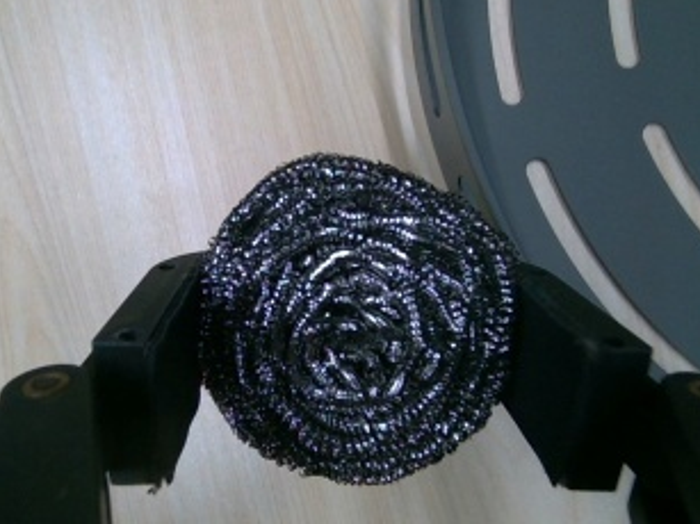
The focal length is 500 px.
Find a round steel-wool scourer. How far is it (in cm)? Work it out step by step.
Location: (359, 267)
Opposite edges: (338, 481), (371, 162)
Apparent size = √((371 − 338)² + (481 − 162)²) = 321 px
Actual size ≈ 4.6 cm
Depth = focal length × actual size / apparent size = 500 × 4.6 / 321 = 7.2 cm
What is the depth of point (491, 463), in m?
0.175
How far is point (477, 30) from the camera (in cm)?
17.4
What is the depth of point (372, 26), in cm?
17.9
